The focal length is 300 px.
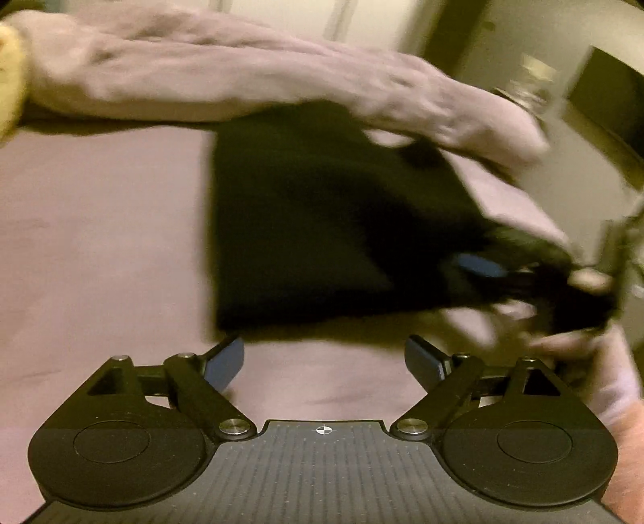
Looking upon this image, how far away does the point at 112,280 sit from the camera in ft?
0.672

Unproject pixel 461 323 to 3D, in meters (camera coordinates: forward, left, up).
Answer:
(0.280, -0.140, -0.058)

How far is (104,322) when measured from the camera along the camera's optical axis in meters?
0.180

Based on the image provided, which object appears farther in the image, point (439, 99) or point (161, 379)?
point (439, 99)

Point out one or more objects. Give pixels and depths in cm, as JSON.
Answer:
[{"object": "rumpled mauve duvet", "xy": [241, 77], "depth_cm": 41.6}, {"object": "mauve bedspread", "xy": [100, 226], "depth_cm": 23.7}]

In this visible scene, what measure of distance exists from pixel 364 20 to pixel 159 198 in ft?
6.937

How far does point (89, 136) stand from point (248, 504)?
51.8cm

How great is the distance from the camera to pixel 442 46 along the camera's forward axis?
2.736m

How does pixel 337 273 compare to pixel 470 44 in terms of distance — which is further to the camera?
pixel 470 44

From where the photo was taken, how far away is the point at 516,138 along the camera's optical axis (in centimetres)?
57.4

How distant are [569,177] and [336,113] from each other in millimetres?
2146

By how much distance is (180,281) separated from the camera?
22.8 centimetres

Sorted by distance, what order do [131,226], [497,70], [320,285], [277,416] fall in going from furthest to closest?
[497,70] > [131,226] > [320,285] > [277,416]

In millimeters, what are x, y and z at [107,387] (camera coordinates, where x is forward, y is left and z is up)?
(73, 70, -39)

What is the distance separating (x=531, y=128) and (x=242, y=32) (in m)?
0.829

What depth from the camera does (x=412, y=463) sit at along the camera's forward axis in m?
0.049

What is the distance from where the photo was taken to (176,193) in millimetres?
302

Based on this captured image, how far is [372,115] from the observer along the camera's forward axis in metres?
0.559
